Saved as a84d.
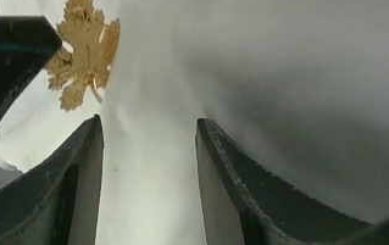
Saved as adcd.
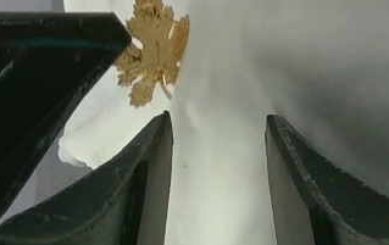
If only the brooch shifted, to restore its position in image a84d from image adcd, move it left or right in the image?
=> left
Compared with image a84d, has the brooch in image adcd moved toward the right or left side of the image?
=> right
